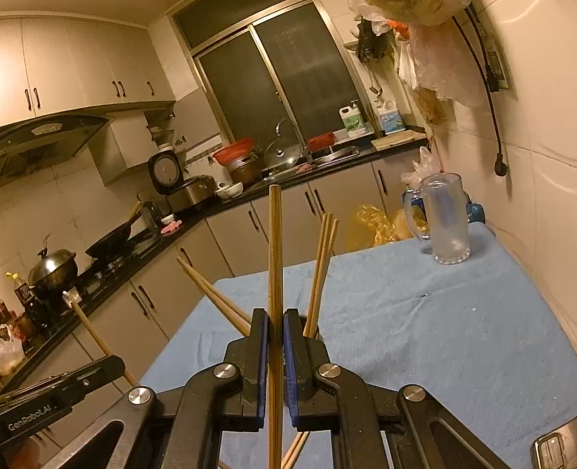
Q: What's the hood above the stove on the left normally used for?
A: Extracting cooking smoke and fumes
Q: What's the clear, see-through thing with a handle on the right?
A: A clear mug or pitcher
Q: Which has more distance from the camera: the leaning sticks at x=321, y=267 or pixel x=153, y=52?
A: Pixel x=153, y=52.
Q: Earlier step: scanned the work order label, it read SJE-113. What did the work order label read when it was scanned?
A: The work order label read SJE-113.
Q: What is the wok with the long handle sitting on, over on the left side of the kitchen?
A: The stove on the dark counter
